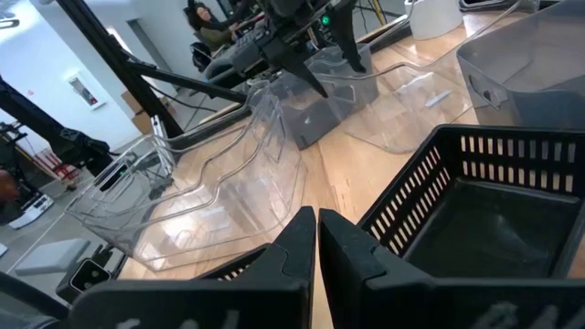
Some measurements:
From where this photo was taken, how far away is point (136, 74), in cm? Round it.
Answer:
It's roughly 66 cm from the lens.
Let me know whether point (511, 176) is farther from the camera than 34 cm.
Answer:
No.
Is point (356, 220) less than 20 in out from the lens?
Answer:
Yes.
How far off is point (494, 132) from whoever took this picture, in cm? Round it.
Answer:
I'd say 22 cm.
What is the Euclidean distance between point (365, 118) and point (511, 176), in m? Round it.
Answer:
Roughly 0.24 m.
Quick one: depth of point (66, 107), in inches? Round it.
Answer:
About 149 in from the camera.
